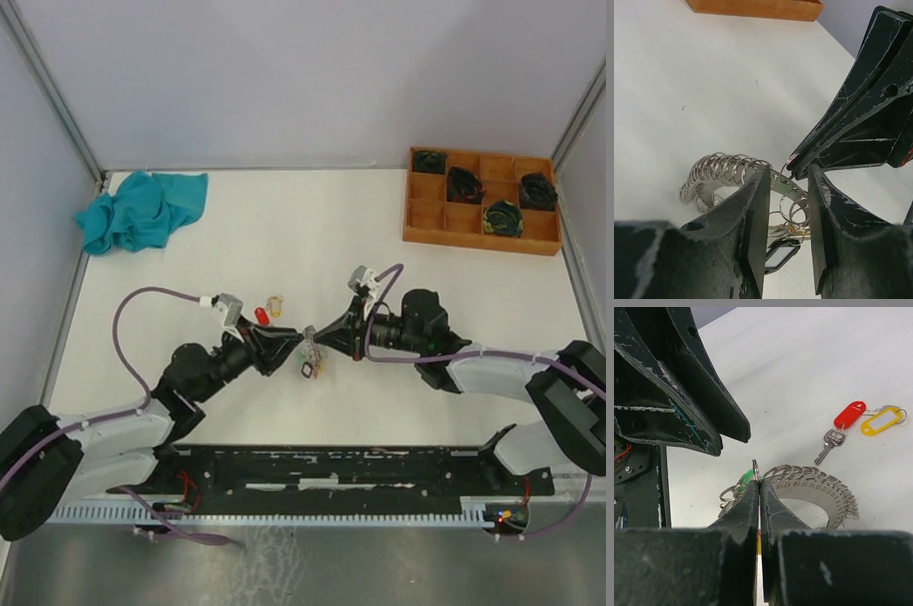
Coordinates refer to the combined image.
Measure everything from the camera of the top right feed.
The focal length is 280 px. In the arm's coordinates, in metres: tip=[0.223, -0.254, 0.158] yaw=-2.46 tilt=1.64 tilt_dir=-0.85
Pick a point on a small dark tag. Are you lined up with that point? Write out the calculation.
Small dark tag: pixel (782, 255)
Where the gripper would land if lowered straight down: (705, 261)
Error right in the picture ≈ 0.033 m
Error up in the picture ≈ -0.015 m (as if seen from straight overhead; perspective puts the point's pixel above the landing spot)
Picture right, in the arm's axes = (cos(yaw), sin(yaw)) = (cos(-2.46), sin(-2.46)) = (-0.777, -0.630)
Picture up, in the arm's axes = (-sin(yaw), cos(yaw)) = (0.630, -0.777)
Move = error right × picture right + error up × picture up = 0.033 × (-0.777, -0.630) + (-0.015) × (0.630, -0.777) = (-0.035, -0.009) m
New position = tip + move = (0.223, -0.254) + (-0.035, -0.009) = (0.188, -0.263) m
Distance to move = √((-0.035)² + (-0.009)²) = 0.036 m
Lined up (within 0.02 m)? 0.036 ≥ 0.02, so no
